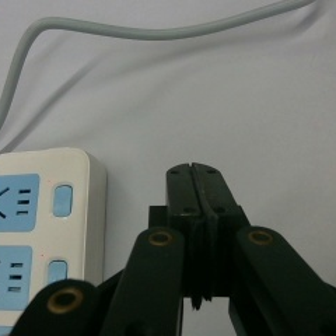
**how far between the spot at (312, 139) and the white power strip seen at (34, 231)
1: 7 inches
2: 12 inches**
1

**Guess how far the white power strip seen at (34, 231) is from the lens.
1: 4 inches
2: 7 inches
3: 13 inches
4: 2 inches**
2

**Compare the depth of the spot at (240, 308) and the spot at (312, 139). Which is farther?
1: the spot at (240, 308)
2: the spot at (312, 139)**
2

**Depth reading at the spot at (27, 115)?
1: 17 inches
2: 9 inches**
2

